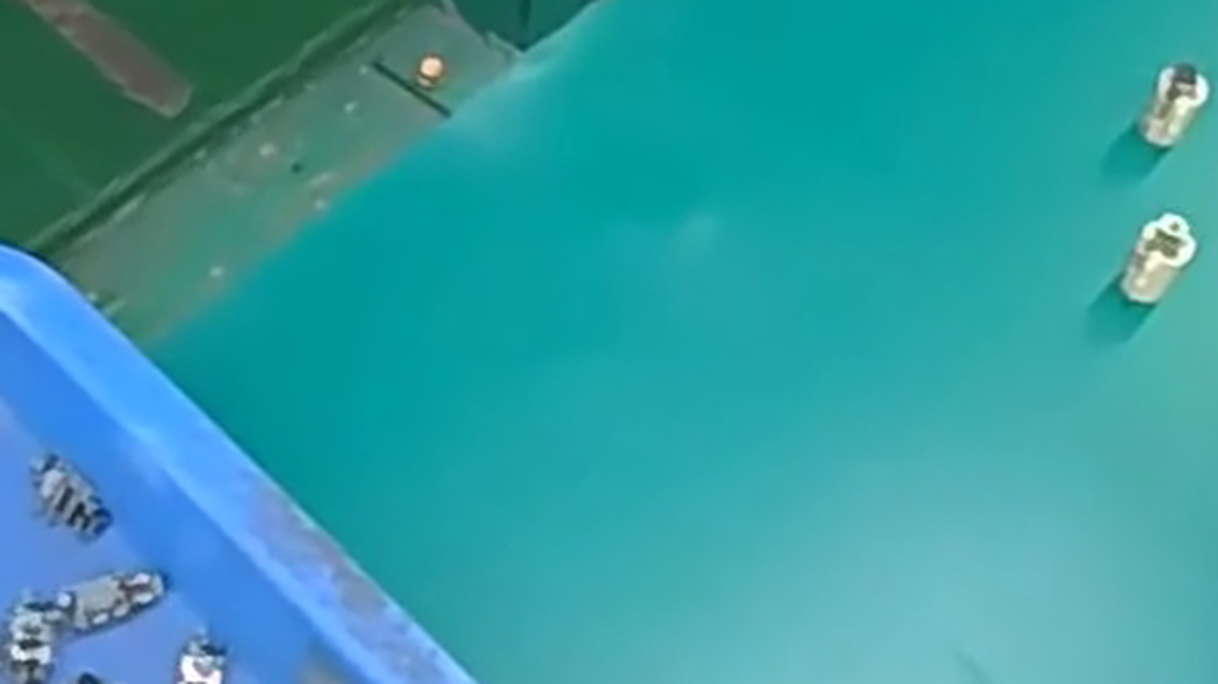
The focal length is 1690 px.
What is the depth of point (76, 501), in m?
0.423
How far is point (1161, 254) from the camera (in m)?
0.472
